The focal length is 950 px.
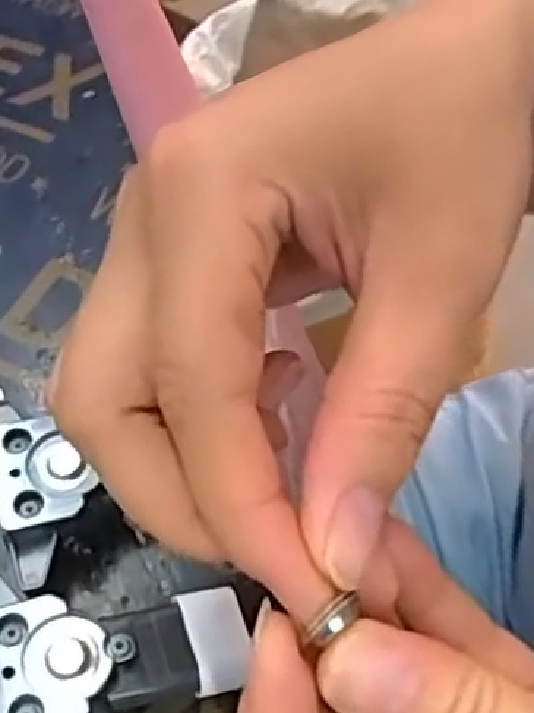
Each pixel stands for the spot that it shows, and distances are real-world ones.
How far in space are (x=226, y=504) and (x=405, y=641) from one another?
1.54 inches

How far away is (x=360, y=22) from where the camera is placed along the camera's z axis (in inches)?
29.32

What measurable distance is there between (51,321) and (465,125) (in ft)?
0.572

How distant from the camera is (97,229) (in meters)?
0.336

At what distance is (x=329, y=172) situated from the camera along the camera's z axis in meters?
0.168

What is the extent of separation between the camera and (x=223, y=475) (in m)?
0.162

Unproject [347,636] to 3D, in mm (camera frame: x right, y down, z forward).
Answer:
(13, 47, 165)

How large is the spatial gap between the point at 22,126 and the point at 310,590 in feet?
0.874

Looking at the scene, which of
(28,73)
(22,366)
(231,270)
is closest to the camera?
(231,270)

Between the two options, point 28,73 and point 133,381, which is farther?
point 28,73

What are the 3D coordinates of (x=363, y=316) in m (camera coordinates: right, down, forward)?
(0.017, -0.007, 0.173)

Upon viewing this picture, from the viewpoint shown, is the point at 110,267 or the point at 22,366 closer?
the point at 110,267

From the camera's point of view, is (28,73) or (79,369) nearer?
(79,369)

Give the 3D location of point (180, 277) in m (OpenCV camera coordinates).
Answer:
(-0.015, -0.014, 0.163)

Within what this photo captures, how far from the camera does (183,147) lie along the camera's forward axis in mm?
165

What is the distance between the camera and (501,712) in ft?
0.547

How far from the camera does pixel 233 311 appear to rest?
0.527ft

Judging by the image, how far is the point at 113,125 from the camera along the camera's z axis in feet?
1.215

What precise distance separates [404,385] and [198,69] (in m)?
0.564

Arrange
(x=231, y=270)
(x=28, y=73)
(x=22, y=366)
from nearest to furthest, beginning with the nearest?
(x=231, y=270), (x=22, y=366), (x=28, y=73)

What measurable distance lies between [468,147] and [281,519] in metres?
0.074

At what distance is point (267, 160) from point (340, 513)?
0.061 meters

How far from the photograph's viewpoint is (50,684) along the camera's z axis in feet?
0.713
